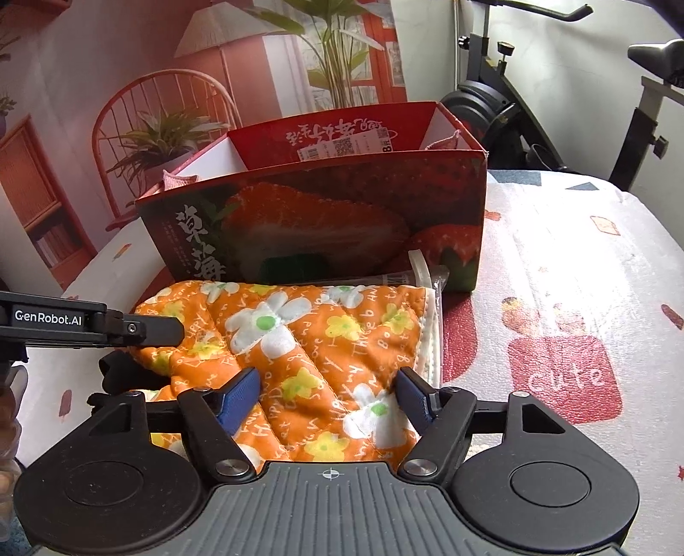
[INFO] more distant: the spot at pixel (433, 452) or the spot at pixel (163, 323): The spot at pixel (163, 323).
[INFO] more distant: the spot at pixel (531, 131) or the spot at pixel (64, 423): The spot at pixel (531, 131).
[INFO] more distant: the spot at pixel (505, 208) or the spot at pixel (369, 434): The spot at pixel (505, 208).
